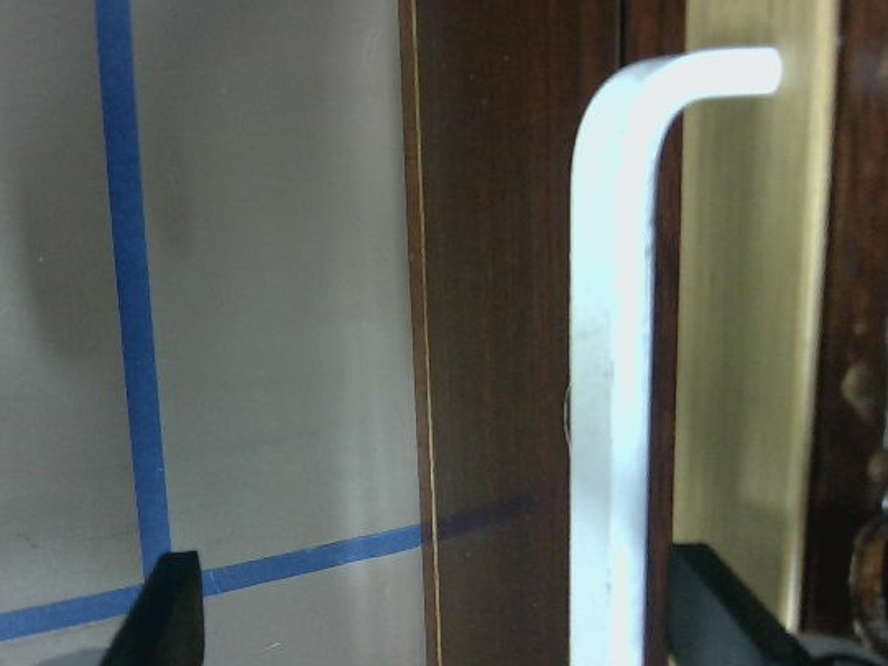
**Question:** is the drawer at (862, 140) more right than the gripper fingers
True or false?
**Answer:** True

